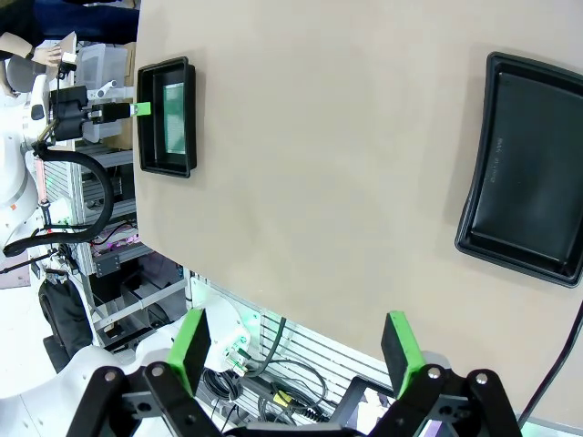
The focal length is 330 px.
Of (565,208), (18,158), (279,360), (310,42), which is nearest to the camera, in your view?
(565,208)

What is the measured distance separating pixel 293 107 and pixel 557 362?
447mm

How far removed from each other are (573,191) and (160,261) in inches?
98.31

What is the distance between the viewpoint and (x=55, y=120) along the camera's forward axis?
0.394 meters

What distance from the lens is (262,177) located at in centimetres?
43.6

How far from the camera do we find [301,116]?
37.8 centimetres

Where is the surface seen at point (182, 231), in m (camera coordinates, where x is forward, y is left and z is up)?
(0.574, 0.199, -0.009)

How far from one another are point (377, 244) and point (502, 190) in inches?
6.05

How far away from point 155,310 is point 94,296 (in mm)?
533

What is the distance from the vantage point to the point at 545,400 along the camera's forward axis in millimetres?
275

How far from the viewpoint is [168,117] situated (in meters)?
0.515

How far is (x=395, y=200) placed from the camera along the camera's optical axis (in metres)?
0.341

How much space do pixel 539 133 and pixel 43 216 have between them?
1715 millimetres

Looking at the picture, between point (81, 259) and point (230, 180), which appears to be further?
point (81, 259)

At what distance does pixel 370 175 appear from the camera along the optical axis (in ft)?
1.148

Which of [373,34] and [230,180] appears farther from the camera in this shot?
[230,180]

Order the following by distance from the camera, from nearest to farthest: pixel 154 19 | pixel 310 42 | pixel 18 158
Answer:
pixel 310 42 → pixel 18 158 → pixel 154 19

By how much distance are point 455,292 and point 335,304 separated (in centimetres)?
15.9

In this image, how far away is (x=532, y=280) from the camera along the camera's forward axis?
0.271 meters

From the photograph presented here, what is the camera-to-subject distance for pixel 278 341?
651 millimetres

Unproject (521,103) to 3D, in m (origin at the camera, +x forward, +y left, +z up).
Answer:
(0.237, -0.217, 0.117)

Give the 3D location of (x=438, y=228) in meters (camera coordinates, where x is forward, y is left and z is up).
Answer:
(0.321, -0.155, -0.001)

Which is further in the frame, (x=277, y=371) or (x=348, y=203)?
(x=277, y=371)
